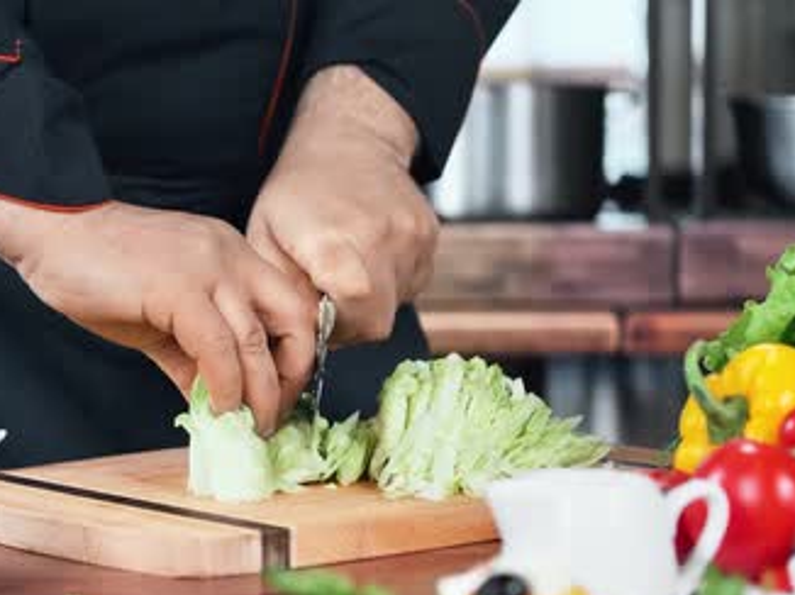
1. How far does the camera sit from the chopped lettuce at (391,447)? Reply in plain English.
Looking through the camera, the chopped lettuce at (391,447) is about 1.95 metres away.
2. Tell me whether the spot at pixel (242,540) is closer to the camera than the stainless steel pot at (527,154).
yep
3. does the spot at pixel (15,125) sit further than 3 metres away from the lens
nope
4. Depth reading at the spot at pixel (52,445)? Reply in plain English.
The distance between the camera and the spot at pixel (52,445) comes out to 2.37 metres.
